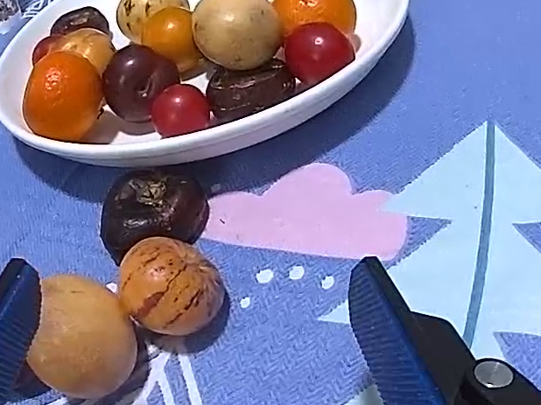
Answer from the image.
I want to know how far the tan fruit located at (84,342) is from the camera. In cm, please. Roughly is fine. Close to 16 cm.
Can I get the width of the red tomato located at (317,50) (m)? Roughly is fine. Best guess: 0.03 m.
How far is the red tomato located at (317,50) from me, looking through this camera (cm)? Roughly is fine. Estimated at 23 cm.
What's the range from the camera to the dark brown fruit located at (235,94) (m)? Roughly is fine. The camera is 0.25 m from the dark brown fruit located at (235,94).
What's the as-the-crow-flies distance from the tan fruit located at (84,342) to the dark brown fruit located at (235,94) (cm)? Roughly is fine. It comes to 13 cm.
